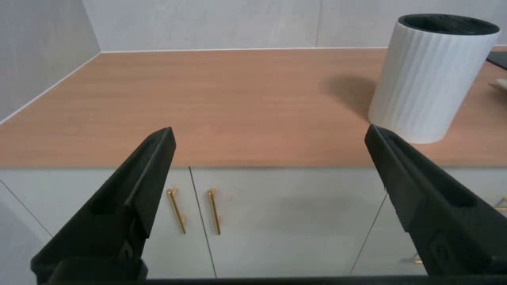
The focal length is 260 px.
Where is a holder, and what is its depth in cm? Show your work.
Location: (436, 75)
Edge pixels: (387, 50), (467, 91)
Apparent size = √((467 - 387)² + (91 - 50)²) = 90 px
Actual size ≈ 14.5 cm
Distance from the camera = focal length · actual size / apparent size = 260 · 14.5 / 90 = 41.9 cm
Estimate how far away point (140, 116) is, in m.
0.585
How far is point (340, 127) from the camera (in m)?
0.534
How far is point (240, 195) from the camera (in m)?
0.546
